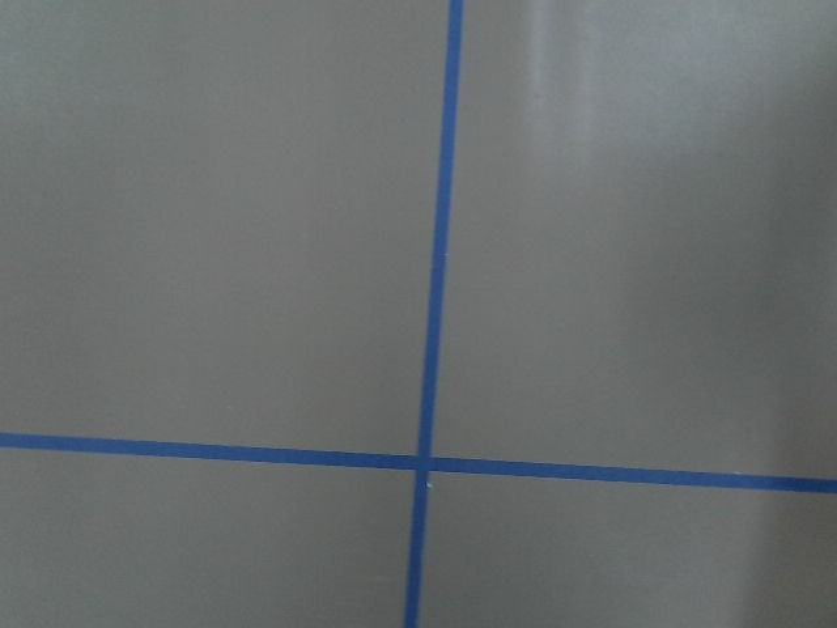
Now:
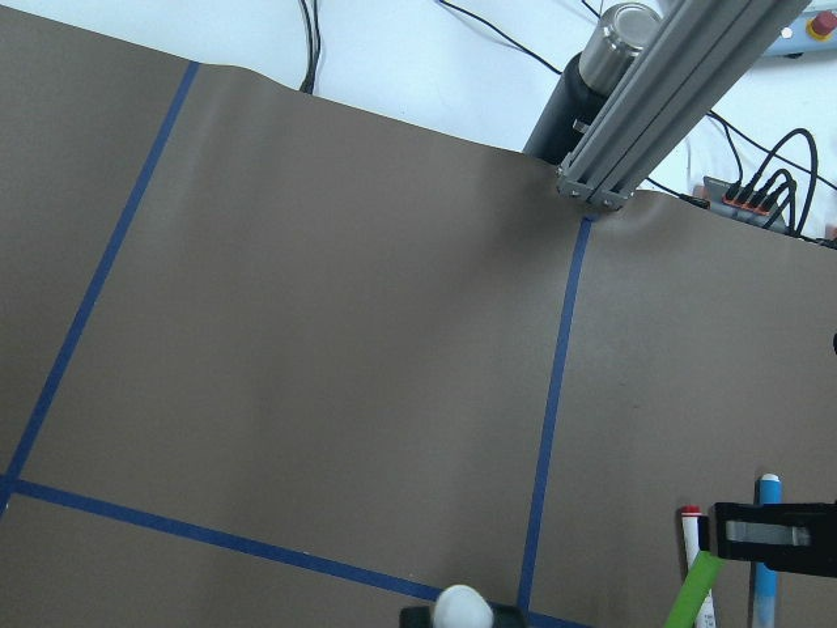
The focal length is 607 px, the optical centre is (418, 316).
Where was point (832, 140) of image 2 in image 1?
out of view
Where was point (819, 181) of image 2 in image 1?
out of view
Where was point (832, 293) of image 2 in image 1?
out of view
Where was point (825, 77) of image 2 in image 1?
out of view
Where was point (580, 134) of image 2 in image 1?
out of view
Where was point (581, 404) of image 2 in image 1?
out of view
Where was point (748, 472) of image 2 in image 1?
out of view
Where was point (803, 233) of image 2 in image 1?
out of view
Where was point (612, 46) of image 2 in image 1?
out of view
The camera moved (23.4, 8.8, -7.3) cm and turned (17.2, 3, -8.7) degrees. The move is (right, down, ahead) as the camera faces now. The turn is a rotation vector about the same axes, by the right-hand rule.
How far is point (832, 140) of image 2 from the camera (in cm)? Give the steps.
Same point in image 1: out of view, so can't triangulate
Depth by eye ~ 78.8 cm
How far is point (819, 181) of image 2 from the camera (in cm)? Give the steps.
Same point in image 1: out of view, so can't triangulate
Depth by eye ~ 76.4 cm
